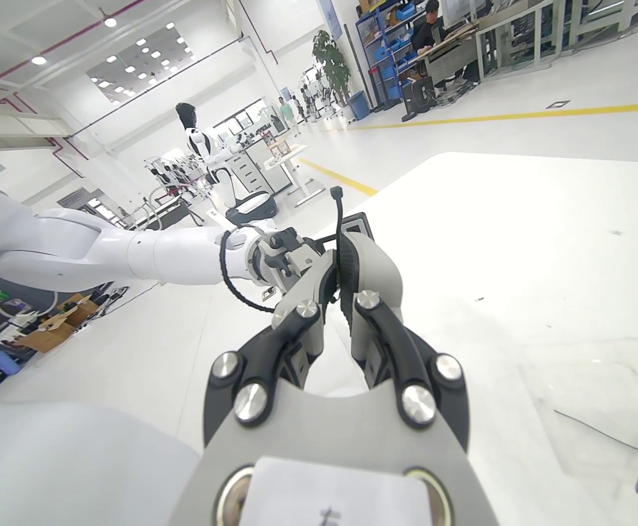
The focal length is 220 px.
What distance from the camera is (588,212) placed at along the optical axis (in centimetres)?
35.0

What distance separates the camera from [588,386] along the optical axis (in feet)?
0.716

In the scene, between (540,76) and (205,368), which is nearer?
(205,368)

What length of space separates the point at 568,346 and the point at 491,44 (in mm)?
4662

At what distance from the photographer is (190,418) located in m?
1.228

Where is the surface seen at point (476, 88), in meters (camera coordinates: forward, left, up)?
(3.148, -1.963, 2.227)

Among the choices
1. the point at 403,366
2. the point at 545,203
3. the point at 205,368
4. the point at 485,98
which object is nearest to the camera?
the point at 403,366

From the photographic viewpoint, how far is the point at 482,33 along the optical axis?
10.161 feet

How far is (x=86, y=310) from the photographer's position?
3425mm

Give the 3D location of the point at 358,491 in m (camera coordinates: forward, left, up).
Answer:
(0.046, -0.004, -0.051)

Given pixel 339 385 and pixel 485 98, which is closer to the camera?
pixel 339 385

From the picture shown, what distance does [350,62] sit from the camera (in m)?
4.403

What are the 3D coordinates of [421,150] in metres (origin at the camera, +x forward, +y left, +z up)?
(2.512, -0.951, 1.089)

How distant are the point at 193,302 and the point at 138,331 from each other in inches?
27.51

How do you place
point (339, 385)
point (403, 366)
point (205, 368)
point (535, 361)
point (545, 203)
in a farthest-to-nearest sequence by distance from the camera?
point (205, 368) → point (545, 203) → point (339, 385) → point (535, 361) → point (403, 366)

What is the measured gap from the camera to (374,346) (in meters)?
0.081

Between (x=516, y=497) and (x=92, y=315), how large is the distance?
206.94 inches

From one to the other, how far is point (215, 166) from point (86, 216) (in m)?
2.631

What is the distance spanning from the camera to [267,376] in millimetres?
64

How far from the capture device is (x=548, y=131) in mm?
1726

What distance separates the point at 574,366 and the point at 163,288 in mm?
3815

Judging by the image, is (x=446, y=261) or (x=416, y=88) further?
(x=416, y=88)

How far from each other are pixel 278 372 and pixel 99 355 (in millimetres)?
3573
